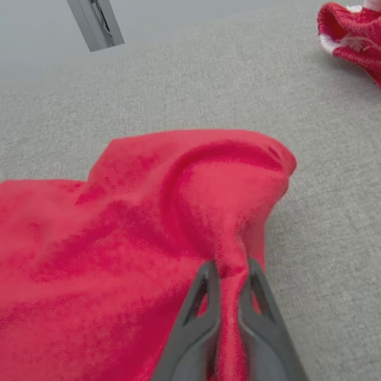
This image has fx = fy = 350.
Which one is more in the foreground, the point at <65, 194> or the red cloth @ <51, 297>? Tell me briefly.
The red cloth @ <51, 297>, by the look of it.
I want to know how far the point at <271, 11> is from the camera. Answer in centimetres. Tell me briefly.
The point at <271, 11> sits about 38.7 cm away.
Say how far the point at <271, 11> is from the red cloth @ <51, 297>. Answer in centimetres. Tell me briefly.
37.5 cm
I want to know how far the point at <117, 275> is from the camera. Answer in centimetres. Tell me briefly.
That's 11.5 cm.
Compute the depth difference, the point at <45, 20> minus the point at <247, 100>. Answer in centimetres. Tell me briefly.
Approximately 43.8 cm.
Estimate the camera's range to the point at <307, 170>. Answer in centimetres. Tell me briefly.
Roughly 18.0 cm.
